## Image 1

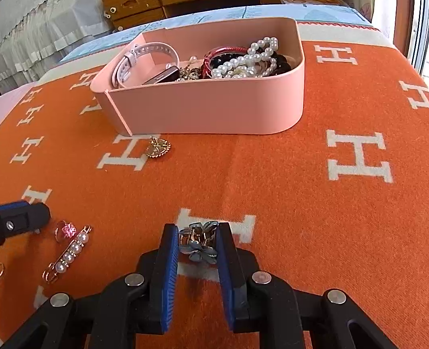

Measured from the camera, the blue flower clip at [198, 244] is 12.4 centimetres away.
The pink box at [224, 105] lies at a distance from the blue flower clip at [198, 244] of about 8.8 centimetres.
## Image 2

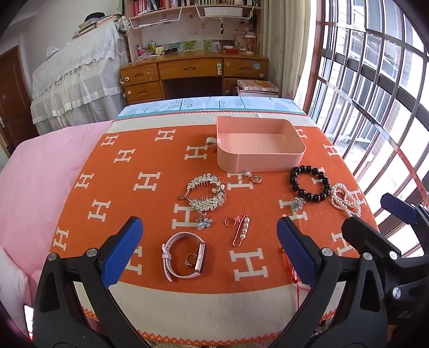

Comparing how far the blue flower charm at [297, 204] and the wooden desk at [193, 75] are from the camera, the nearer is the blue flower charm.
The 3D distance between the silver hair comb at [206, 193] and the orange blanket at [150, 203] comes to 9.8 centimetres.
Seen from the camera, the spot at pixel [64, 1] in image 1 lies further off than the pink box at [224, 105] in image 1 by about 81.8 centimetres.
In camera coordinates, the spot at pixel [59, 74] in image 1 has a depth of 38.4 centimetres.
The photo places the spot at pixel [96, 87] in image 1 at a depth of 18.5 centimetres.
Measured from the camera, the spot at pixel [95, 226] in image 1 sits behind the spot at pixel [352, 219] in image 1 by 3.0 centimetres.
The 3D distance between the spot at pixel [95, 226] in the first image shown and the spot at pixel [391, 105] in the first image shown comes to 24.9 centimetres.
